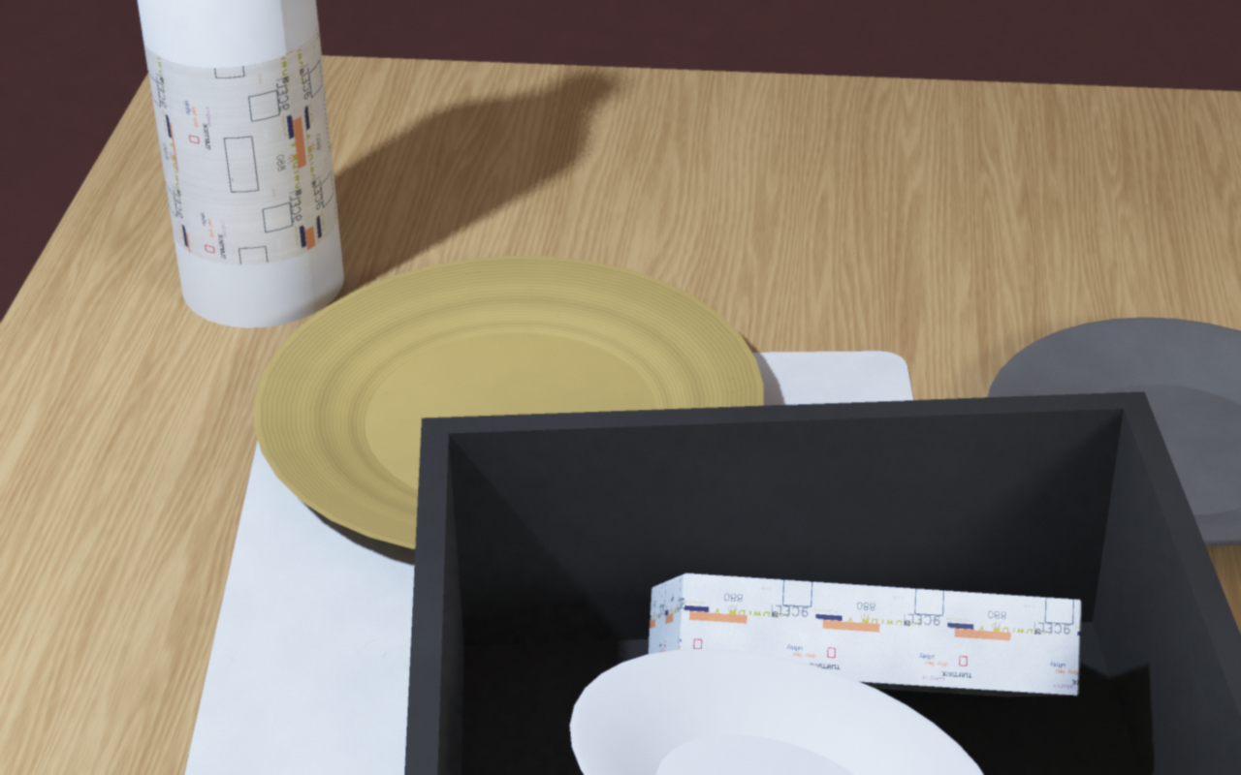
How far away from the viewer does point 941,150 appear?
133.8 centimetres

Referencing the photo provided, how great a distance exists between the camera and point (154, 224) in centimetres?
128.3

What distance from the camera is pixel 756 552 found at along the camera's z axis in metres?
0.96

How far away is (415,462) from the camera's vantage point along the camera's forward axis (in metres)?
1.09

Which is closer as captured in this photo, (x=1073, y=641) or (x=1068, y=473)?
(x=1073, y=641)

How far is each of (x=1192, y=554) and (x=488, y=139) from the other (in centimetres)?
62.5

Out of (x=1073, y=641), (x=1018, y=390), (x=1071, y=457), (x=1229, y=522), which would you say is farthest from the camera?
(x=1018, y=390)

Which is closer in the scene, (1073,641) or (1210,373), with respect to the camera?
(1073,641)

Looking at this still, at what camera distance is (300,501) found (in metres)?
1.07

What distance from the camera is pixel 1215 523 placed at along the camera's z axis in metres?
1.04

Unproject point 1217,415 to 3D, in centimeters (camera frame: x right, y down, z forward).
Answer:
(29.6, 1.4, 111.5)

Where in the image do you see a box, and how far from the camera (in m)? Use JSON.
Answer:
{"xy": [879, 633], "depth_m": 0.859}

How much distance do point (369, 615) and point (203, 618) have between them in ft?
0.25

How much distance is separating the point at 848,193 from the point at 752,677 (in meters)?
0.52

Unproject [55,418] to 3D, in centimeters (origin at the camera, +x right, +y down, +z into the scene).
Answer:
(-28.5, 1.6, 113.2)

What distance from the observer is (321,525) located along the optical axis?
1.06 metres

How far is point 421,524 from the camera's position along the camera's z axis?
0.87 meters

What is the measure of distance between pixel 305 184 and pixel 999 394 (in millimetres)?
370
